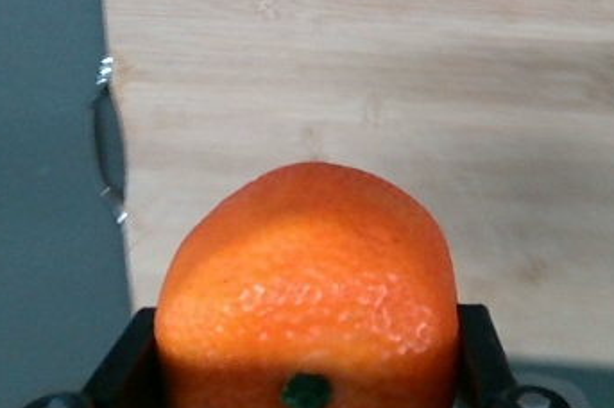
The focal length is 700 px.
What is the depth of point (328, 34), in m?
0.373
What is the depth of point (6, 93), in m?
0.418
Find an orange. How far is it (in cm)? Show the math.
Pixel: (310, 331)
Opposite edges: (154, 331), (459, 331)
Apparent size = 459 - 154 = 305 px
Actual size ≈ 6.1 cm
Depth = focal length * actual size / apparent size = 700 * 6.1 / 305 = 14.0 cm
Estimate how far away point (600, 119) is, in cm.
37.2
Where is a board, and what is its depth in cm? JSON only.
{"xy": [498, 113], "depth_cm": 37.7}
